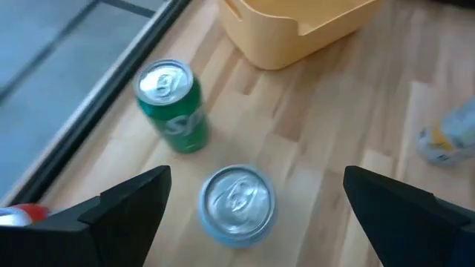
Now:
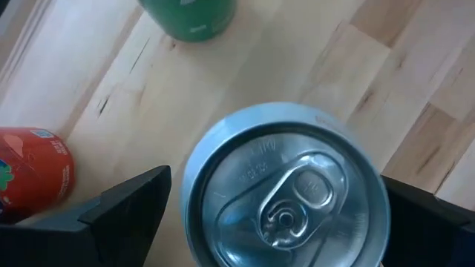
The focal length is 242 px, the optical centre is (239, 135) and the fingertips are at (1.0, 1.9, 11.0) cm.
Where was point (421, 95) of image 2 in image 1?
[320, 165]
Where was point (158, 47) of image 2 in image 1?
[169, 157]
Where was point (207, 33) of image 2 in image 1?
[196, 148]
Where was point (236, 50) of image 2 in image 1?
[213, 154]
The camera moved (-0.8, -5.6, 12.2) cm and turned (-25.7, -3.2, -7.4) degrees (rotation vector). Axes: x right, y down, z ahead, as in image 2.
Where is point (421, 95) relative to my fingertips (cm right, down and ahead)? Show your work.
Match in image 1: (320, 165)
Lens distortion: small
With the camera's turn undone = (320, 165) rotated by (25.7, 3.2, 7.4) degrees = (341, 65)
Disparity in x = 341 - 421 = -80 px
Pixels from centre = 341 - 239 = 102 px
Depth = (focal length * move right - pixels from centre * move ahead) / disparity = (242 * (-0.8) - 102 * 12.2) / (-80) = (-193.6 - 1244.4) / (-80) = -1438 / (-80) = 18.0 cm
Right of the camera ~ 13.9 cm
Down from the camera ~ -3.0 cm
From the fingertips = (right, down, depth) - fingertips = (13.9, -3.0, 18.0) - (1.0, 1.9, 11.0) = (12.9, -4.9, 7.0) cm
Between the fingers? no
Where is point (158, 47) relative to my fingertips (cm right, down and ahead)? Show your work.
Match in image 1: (169, 157)
Lens distortion: small
With the camera's turn undone = (169, 157) rotated by (25.7, 3.2, 7.4) degrees = (184, 36)
Disparity in x = 184 - 158 = 26 px
Pixels from centre = 184 - 239 = -55 px
Depth = (focal length * move right - pixels from centre * move ahead) / disparity = (242 * (-0.8) - (-55) * 12.2) / 26 = (-193.6 - (-671)) / 26 = 477.4 / 26 = 18.4 cm
Right of the camera ~ -6.2 cm
Down from the camera ~ -6.8 cm
From the fingertips = (right, down, depth) - fingertips = (-6.2, -6.8, 18.4) - (1.0, 1.9, 11.0) = (-7.2, -8.7, 7.4) cm
Between the fingers? no
